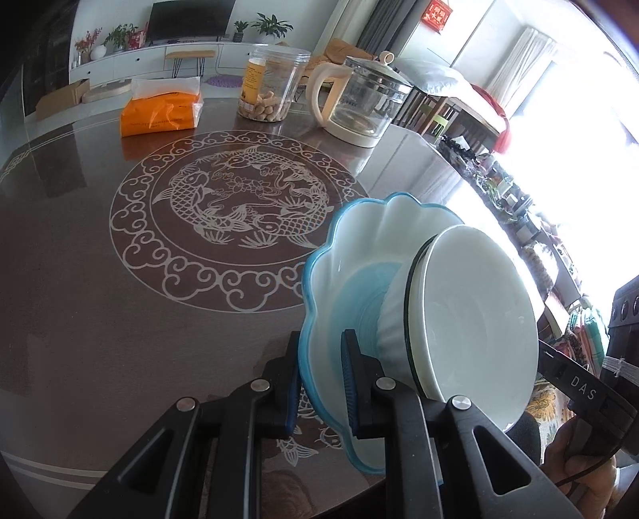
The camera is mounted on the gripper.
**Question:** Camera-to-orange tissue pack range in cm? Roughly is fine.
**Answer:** approx. 27 centimeters

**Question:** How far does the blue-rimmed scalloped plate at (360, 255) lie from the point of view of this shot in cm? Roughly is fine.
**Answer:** approx. 16 centimeters

